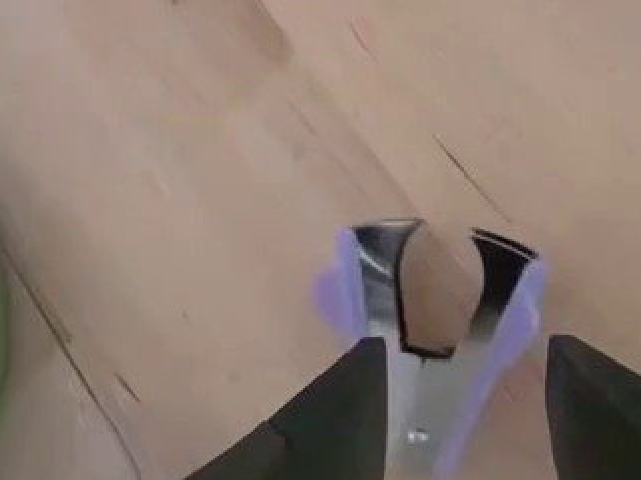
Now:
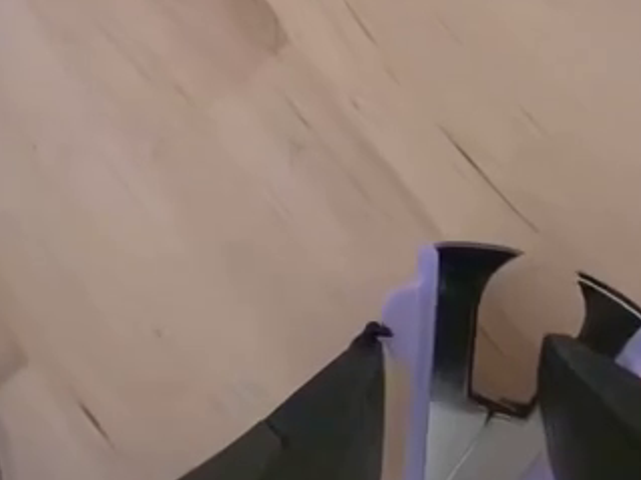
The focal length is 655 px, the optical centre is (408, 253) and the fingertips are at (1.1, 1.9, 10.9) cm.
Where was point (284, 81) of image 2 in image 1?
[291, 92]
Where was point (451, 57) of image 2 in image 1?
[436, 68]
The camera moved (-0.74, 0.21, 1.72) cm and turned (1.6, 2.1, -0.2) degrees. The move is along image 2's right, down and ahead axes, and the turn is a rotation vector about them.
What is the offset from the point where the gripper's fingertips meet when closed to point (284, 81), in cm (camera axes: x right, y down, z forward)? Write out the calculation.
Same point in image 1: (291, 92)
Lens distortion: small
Without the rotation = (291, 92) rotated by (-1.6, -2.1, 0.2) degrees = (267, 110)
Disparity in y = 110 − 81 = 29 px
Pixels from centre = 110 − 253 = -143 px
Depth = (focal length × move down − pixels from centre × move ahead) ÷ disparity = (655 × 0.21 − (-143) × 1.72) ÷ 29 = (137.55 − (-245.96)) ÷ 29 = 383.51 ÷ 29 = 13.2 cm
Right of the camera = (x − centre x) × depth ÷ focal length = (284 − 408) × 13.2 ÷ 655 = -2.5 cm
Down from the camera = (y − centre y) × depth ÷ focal length = (81 − 253) × 13.2 ÷ 655 = -3.5 cm
Offset = (right, down, depth) − fingertips = (-2.5, -3.5, 13.2) − (1.1, 1.9, 10.9) = (-3.6, -5.4, 2.3) cm
Would closing now pinch that exact spot? no
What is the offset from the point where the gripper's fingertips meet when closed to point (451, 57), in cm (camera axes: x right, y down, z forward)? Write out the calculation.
Same point in image 1: (436, 68)
Lens distortion: small
Without the rotation = (436, 68) rotated by (-1.6, -2.1, 0.2) degrees = (412, 88)
Disparity in x = 412 − 451 = -39 px
Pixels from centre = 412 − 408 = 4 px
Depth = (focal length × move right − pixels from centre × move ahead) ÷ disparity = (655 × (-0.74) − 4 × 1.72) ÷ (-39) = (-484.7 − 6.88) ÷ (-39) = -491.58 ÷ (-39) = 12.6 cm
Right of the camera = (x − centre x) × depth ÷ focal length = (451 − 408) × 12.6 ÷ 655 = 0.8 cm
Down from the camera = (y − centre y) × depth ÷ focal length = (57 − 253) × 12.6 ÷ 655 = -3.8 cm
Offset = (right, down, depth) − fingertips = (0.8, -3.8, 12.6) − (1.1, 1.9, 10.9) = (-0.3, -5.7, 1.7) cm
Would closing now pinch that exact spot? no
